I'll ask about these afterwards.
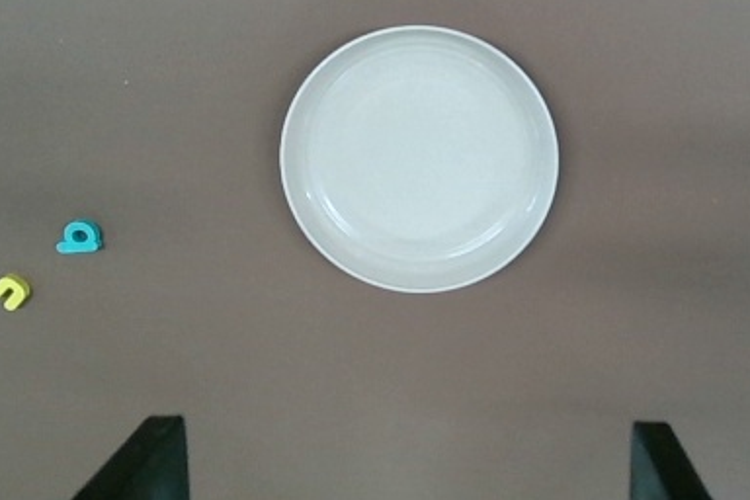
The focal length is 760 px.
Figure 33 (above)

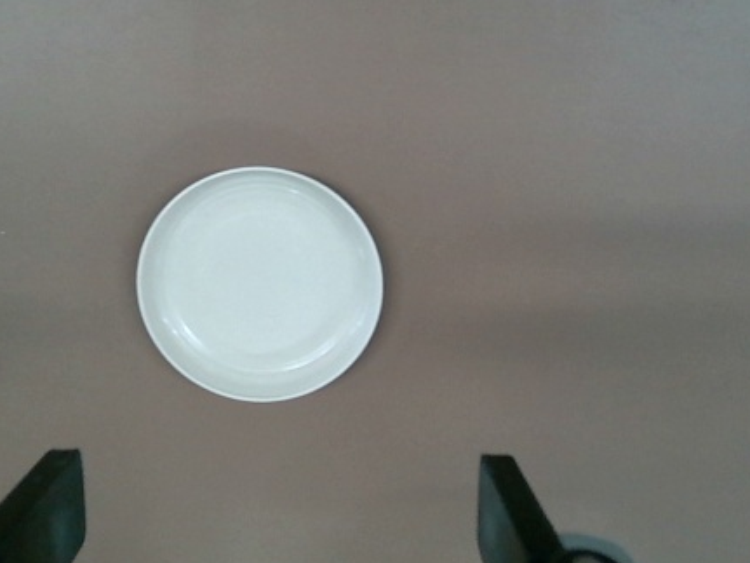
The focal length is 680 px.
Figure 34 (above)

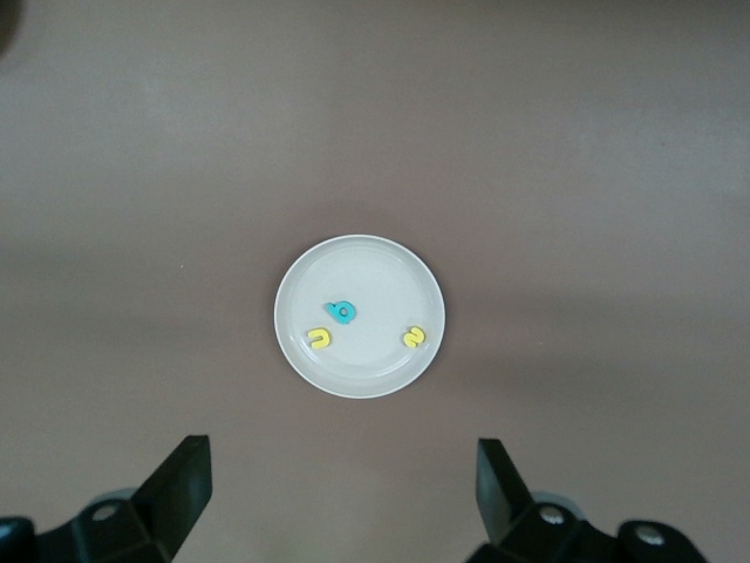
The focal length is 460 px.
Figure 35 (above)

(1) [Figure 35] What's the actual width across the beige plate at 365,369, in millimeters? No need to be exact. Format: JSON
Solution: {"estimate_mm": 199}
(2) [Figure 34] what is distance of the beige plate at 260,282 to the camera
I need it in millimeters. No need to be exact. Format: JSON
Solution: {"estimate_mm": 567}
